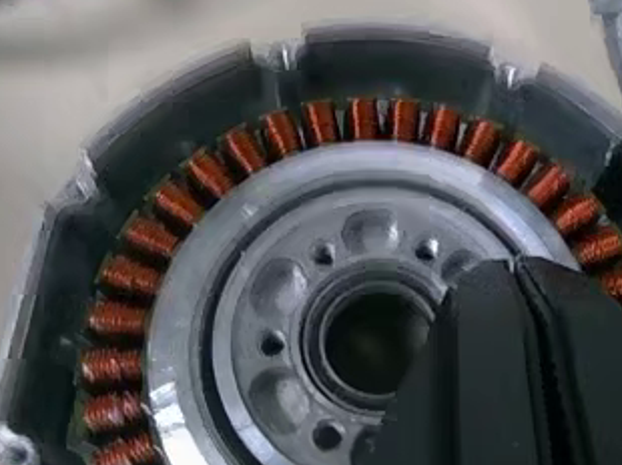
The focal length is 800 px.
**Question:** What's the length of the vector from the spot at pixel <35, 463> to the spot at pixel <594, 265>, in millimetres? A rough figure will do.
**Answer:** ~75 mm.

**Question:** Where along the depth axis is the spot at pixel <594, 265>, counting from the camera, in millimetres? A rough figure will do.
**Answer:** ~109 mm.

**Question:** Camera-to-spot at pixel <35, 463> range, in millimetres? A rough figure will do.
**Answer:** ~97 mm.

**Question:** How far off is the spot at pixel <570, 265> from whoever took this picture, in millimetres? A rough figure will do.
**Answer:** ~107 mm.

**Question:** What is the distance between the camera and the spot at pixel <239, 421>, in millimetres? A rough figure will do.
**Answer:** ~100 mm.

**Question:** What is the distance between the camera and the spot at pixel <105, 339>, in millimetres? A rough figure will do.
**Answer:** ~106 mm.

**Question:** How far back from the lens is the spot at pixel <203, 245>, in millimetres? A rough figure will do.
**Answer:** ~109 mm.

